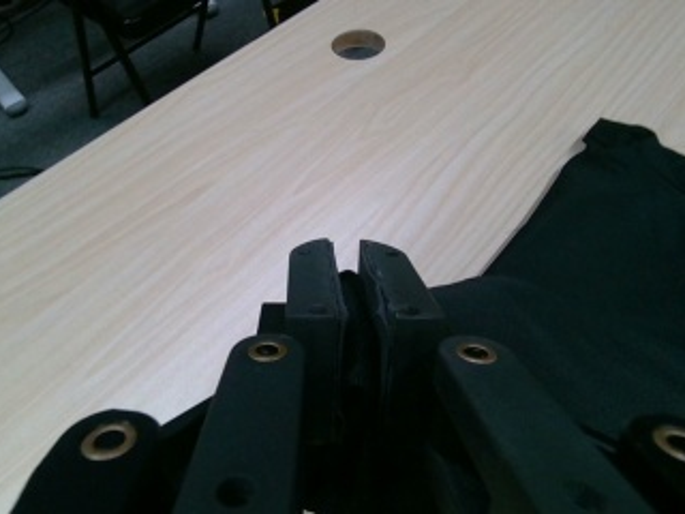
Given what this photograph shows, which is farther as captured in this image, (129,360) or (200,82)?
(200,82)

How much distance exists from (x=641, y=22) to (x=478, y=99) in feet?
0.61

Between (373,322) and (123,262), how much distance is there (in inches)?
10.10

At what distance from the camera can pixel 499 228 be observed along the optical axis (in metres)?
0.31

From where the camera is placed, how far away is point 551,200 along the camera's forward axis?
32.1 cm

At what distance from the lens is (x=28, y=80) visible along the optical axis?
1457 millimetres

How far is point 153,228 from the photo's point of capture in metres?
0.32

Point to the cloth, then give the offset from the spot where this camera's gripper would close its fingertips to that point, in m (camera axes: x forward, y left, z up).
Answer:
[643, 247], offset (0.182, -0.182, 0.013)

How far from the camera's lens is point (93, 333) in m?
0.27

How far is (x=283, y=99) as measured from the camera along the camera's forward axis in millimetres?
391

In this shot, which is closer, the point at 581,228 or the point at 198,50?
the point at 581,228

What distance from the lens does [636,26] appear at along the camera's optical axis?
433mm

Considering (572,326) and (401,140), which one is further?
(401,140)

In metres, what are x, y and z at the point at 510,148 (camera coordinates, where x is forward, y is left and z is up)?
(0.351, -0.122, 0.079)

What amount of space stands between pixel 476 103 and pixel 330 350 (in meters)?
0.34

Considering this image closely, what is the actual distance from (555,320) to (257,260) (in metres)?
0.18

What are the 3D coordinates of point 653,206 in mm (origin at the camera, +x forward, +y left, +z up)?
(313, -198, 32)

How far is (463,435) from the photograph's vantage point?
0.07 m
